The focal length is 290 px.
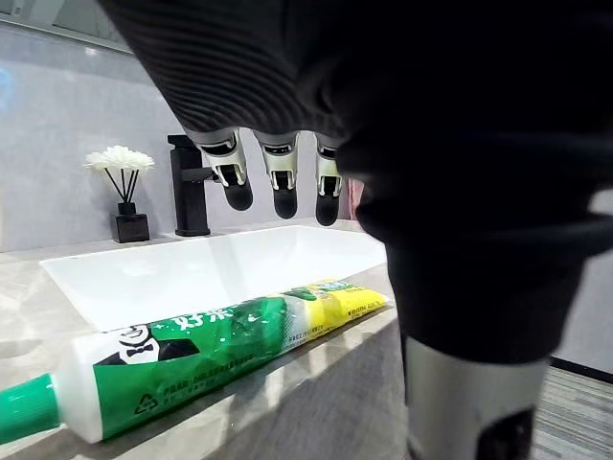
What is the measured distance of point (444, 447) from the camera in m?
0.07

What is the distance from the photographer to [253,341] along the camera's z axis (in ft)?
0.47

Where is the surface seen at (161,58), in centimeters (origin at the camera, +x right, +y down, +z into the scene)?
(-3.2, -3.8, 6.0)

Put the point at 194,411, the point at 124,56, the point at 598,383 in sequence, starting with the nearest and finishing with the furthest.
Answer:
the point at 194,411 → the point at 124,56 → the point at 598,383

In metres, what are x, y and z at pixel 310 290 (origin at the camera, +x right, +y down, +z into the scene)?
(-0.003, 0.034, 0.197)

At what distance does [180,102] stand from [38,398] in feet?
0.35

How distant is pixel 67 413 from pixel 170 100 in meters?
0.11

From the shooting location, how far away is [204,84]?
0.226 feet

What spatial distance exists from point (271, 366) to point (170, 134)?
549 millimetres

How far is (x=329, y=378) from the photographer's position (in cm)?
15.2

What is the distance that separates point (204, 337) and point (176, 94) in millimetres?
97

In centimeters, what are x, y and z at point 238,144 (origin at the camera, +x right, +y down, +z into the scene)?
(-3.1, -3.9, 11.7)

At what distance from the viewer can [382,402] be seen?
0.18m

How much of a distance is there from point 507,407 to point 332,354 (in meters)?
0.12

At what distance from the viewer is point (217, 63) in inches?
2.46

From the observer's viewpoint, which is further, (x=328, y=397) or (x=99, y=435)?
(x=328, y=397)

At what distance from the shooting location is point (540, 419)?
40.74 inches

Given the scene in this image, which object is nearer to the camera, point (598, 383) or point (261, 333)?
point (261, 333)

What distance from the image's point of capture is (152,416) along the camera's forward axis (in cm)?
11.5

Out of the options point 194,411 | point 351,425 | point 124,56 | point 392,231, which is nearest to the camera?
point 392,231

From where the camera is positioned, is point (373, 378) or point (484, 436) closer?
point (484, 436)

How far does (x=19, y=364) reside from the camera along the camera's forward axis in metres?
0.15

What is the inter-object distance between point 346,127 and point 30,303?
0.30m
